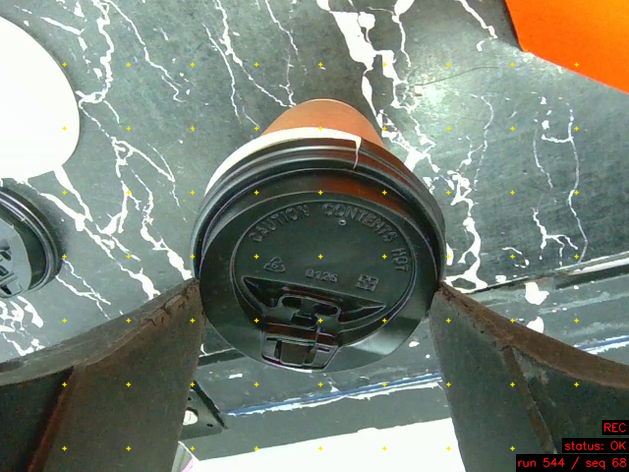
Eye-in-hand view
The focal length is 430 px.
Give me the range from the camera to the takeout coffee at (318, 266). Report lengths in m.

about 0.135 m

